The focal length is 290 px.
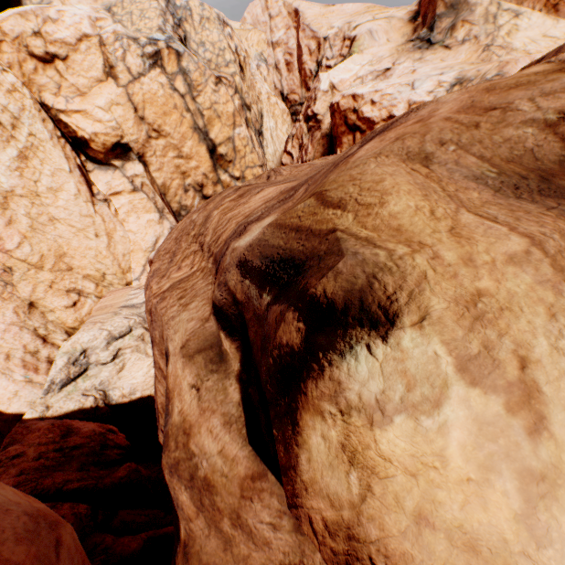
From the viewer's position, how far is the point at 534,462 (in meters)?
1.39

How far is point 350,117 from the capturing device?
24.4 metres

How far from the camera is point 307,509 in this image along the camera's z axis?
1836mm

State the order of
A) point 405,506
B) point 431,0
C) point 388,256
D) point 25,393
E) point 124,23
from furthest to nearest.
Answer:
point 431,0 → point 124,23 → point 25,393 → point 388,256 → point 405,506

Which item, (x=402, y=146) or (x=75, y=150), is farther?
(x=75, y=150)

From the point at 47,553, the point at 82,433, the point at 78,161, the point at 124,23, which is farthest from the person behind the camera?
the point at 124,23

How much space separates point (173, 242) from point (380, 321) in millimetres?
7634

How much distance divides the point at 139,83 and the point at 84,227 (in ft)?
39.2

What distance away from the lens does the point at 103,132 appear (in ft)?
70.7

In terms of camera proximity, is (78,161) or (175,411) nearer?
(175,411)

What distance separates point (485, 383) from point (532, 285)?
0.83m

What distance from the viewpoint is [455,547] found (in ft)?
4.43

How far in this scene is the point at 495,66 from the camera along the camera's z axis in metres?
19.1

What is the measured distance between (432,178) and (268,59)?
47516mm

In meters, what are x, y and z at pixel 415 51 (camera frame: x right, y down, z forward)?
(12.66, -21.97, 27.67)

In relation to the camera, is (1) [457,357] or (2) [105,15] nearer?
(1) [457,357]

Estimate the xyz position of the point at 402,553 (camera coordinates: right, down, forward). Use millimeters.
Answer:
(577, 1299, 1409)

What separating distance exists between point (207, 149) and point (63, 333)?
1933 centimetres

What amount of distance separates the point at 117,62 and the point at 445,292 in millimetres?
28995

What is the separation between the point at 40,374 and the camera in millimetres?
15259

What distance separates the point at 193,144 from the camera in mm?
26371

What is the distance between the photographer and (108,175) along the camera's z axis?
22.9 meters

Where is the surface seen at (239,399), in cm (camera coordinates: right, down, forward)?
(-68, 183, 460)
